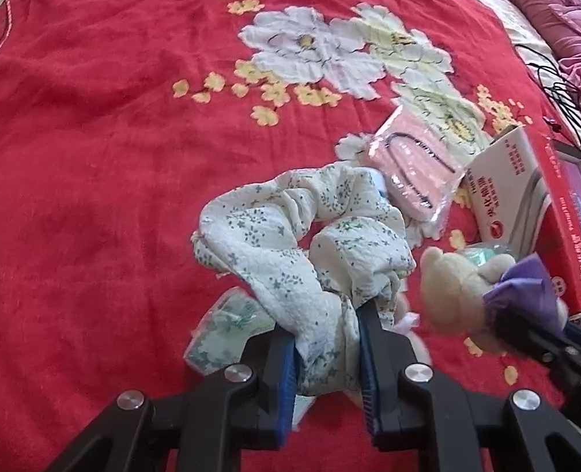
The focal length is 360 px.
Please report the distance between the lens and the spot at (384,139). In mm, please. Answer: 281 millimetres.
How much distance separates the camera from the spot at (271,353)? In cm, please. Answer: 9.0 centimetres.
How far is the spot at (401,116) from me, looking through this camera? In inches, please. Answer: 11.9 inches.
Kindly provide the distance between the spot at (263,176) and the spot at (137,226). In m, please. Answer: 0.100 metres.
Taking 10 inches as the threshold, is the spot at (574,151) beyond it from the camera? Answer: Yes.
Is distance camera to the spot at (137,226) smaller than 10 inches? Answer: Yes.
